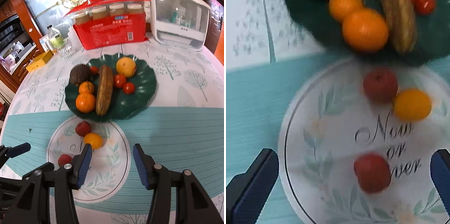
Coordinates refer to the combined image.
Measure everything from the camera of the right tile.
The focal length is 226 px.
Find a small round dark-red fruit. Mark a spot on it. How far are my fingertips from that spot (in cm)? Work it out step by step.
Where the fingertips would meet: pixel (351, 151), depth ~ 13.1 cm
Small round dark-red fruit: pixel (372, 172), depth ~ 17.0 cm
Forward = object depth - fingertip depth = 17.0 - 13.1 = 3.9 cm
Right of the fingertips ~ 1.6 cm
Down from the fingertips ~ 2.8 cm
Straight-line distance = sqrt(forward**2 + right**2 + down**2) = sqrt(3.9**2 + 1.6**2 + 2.8**2) = 5.1 cm
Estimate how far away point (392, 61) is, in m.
0.220
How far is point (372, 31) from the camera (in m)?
0.211
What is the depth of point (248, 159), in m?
0.186
